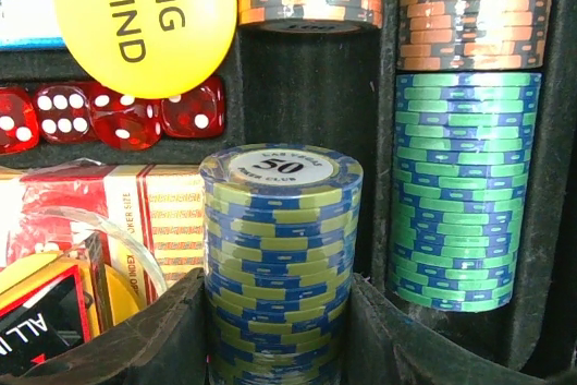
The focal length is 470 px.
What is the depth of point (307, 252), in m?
0.106
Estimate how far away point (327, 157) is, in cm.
12.1
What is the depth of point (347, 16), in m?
0.116
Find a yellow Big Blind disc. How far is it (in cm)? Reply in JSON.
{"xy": [146, 12], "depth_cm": 12.5}
